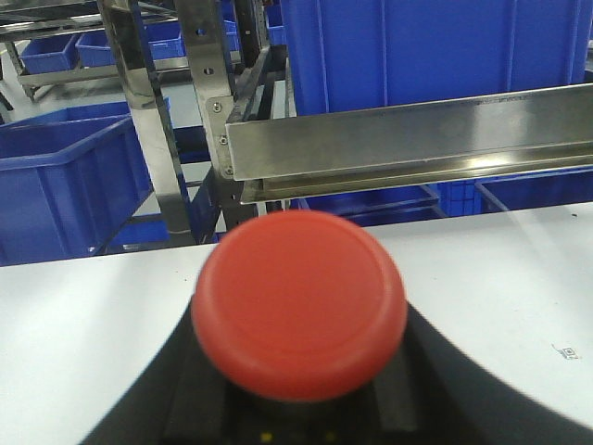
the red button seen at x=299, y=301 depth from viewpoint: 8 centimeters.
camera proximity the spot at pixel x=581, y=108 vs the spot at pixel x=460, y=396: The spot at pixel x=460, y=396.
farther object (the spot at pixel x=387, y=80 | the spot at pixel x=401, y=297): The spot at pixel x=387, y=80.
